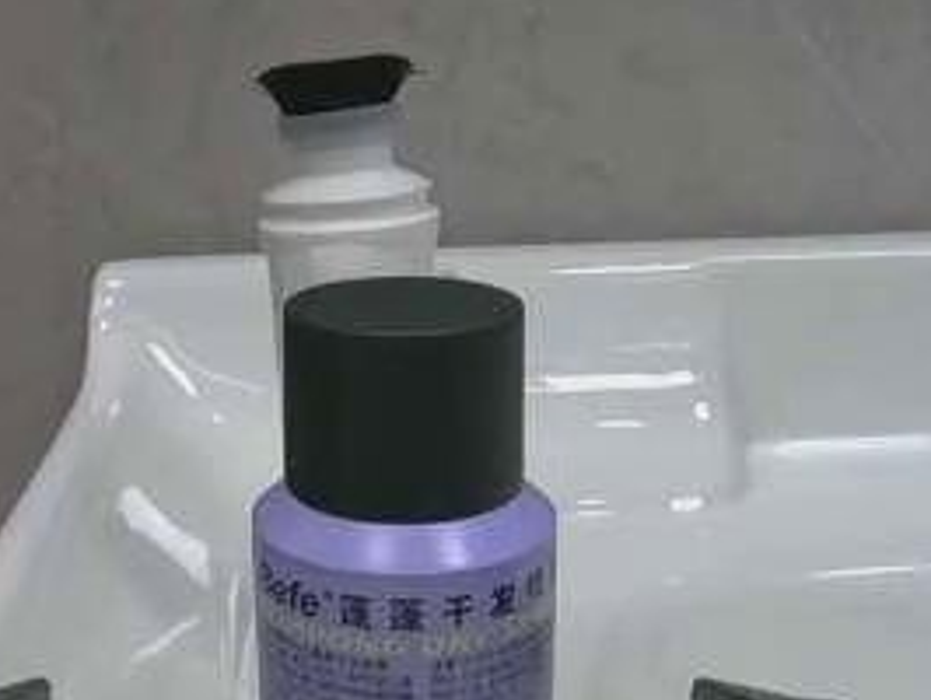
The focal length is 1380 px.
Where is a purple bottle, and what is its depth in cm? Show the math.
Position in the image: (404, 537)
Edges: (257, 551), (554, 551)
Span in the image = 554 - 257 = 297 px
Real span ~ 4.1 cm
Distance from the camera = focal length * real span / span in the image = 1380 * 4.1 / 297 = 19.1 cm
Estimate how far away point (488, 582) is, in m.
0.182
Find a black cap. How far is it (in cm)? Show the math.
Position in the image: (404, 369)
Edges: (285, 399), (519, 399)
Span in the image = 519 - 285 = 234 px
Real span ~ 3.2 cm
Distance from the camera = focal length * real span / span in the image = 1380 * 3.2 / 234 = 18.9 cm
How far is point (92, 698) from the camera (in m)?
0.293
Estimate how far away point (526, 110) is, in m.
0.487
